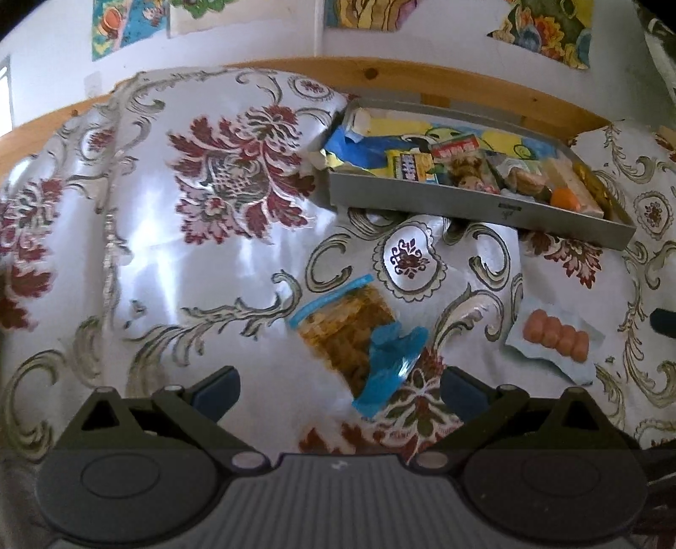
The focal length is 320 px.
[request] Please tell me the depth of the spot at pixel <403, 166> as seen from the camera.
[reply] 12.3 inches
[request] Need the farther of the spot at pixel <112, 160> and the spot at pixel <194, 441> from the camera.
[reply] the spot at pixel <112, 160>
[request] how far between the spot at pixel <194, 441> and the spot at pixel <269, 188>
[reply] 10.0 inches
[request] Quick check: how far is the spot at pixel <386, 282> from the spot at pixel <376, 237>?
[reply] 2.7 inches
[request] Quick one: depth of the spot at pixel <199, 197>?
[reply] 9.6 inches
